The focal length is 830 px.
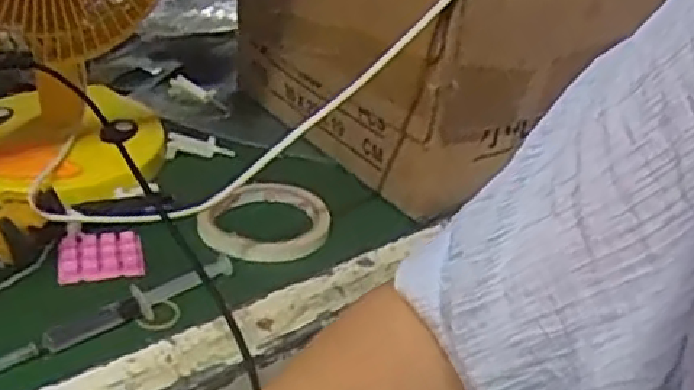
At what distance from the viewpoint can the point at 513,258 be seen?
0.335 metres

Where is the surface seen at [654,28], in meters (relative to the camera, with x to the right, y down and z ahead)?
(0.105, -0.057, 0.301)

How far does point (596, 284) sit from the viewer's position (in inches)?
11.93

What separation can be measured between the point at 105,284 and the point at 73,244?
43 millimetres

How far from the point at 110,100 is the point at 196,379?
0.383 metres

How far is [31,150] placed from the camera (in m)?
0.675

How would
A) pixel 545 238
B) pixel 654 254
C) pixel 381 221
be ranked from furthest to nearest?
1. pixel 381 221
2. pixel 545 238
3. pixel 654 254

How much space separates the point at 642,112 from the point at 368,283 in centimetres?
30.7

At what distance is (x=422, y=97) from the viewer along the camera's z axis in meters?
0.603

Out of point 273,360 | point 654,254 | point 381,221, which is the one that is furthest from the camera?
point 381,221

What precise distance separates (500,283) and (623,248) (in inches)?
2.26

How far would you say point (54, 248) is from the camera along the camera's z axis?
58.4 cm

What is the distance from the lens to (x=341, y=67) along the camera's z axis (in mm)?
681

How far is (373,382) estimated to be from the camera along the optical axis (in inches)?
13.58

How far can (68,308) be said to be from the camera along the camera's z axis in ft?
1.826

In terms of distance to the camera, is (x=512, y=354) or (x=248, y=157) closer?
(x=512, y=354)

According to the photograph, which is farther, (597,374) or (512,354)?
(512,354)

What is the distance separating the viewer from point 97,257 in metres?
0.580

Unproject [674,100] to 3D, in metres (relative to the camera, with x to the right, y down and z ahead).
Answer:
(0.103, -0.030, 0.277)

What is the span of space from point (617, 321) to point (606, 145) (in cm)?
6.1

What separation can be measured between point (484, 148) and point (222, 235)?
212 millimetres

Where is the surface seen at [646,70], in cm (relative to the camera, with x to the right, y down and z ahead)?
(10.0, -4.2, 29.2)

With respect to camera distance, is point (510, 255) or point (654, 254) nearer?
point (654, 254)
